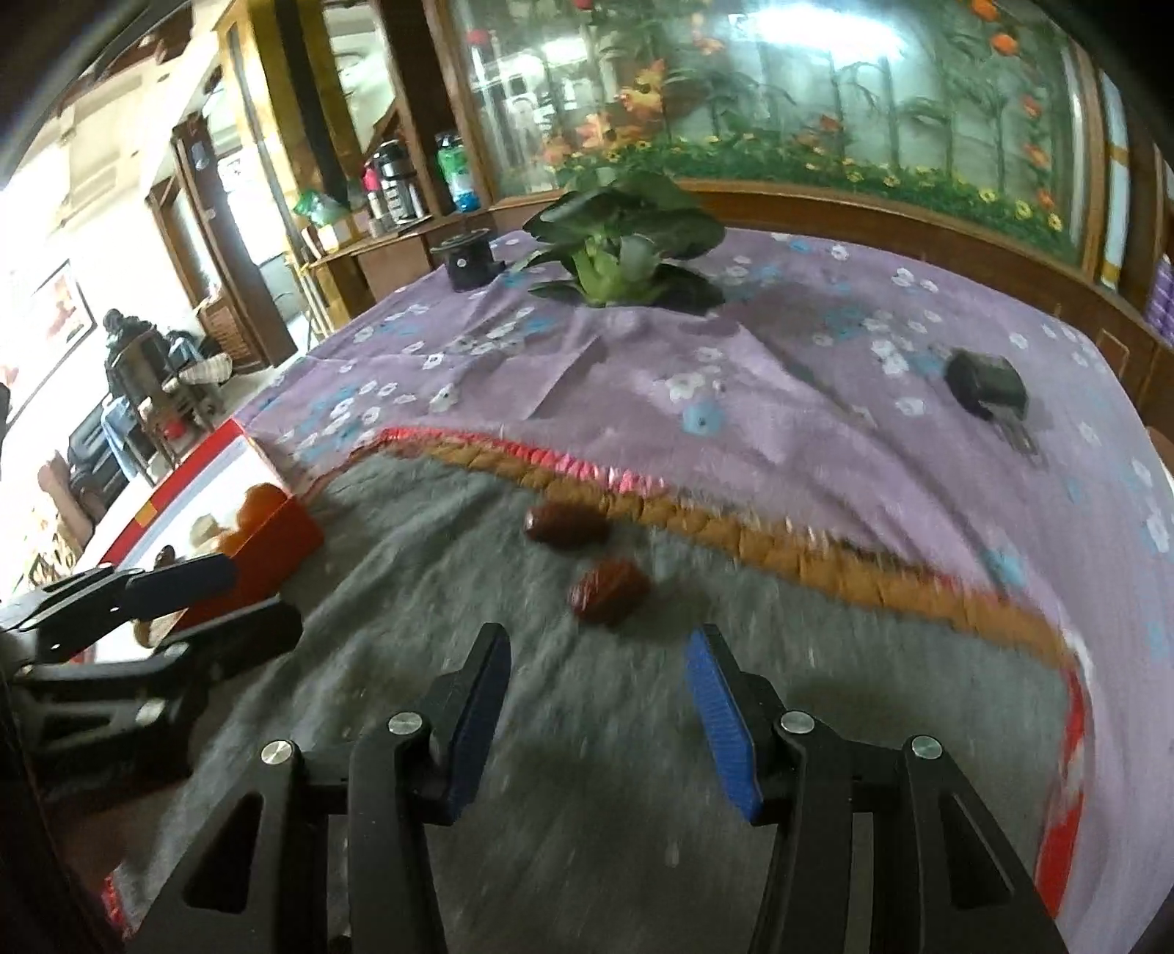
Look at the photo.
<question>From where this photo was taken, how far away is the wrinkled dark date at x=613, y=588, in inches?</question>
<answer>It's 5.8 in away.</answer>
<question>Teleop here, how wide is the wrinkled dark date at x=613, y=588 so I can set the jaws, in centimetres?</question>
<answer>Best guess: 2.5 cm.</answer>
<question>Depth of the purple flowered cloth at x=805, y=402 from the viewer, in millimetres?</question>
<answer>I'd estimate 194 mm.</answer>
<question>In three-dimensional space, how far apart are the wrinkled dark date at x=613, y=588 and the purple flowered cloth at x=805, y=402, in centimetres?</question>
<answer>My estimate is 13.2 cm.</answer>
